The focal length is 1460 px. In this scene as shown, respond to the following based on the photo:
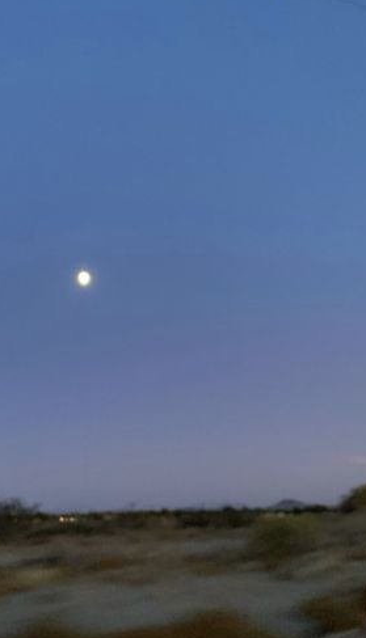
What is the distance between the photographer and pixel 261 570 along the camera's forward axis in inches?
1234

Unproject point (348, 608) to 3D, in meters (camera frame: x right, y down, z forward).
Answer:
(2.55, 4.47, 22.62)

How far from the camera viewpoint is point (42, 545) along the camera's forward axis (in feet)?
146

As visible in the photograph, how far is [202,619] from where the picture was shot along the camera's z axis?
63.6 ft

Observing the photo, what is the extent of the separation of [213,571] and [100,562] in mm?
2904

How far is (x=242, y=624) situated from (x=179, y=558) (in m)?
15.6

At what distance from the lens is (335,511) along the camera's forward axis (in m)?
62.9

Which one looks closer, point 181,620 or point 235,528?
point 181,620

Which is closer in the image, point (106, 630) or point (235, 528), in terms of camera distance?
point (106, 630)

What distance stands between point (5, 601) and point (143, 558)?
10371 millimetres

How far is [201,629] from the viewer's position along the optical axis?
61.6ft

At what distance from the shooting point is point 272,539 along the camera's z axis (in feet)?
113

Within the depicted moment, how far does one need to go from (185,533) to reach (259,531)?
56.3 ft

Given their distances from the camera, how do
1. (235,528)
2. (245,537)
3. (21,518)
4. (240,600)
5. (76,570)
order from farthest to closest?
(21,518) > (235,528) > (245,537) > (76,570) > (240,600)

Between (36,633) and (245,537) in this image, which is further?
(245,537)

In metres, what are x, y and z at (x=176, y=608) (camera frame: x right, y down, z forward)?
(-0.11, 4.74, 23.93)

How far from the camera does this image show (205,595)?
26.0 m

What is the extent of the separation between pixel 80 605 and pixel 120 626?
8.90 ft

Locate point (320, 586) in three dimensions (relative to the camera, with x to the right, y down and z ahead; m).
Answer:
(2.59, 5.04, 27.64)

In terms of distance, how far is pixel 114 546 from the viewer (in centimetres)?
3932

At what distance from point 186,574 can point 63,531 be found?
29.4 m

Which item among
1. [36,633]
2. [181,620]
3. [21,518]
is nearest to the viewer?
[36,633]

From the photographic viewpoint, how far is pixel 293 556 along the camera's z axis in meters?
33.4
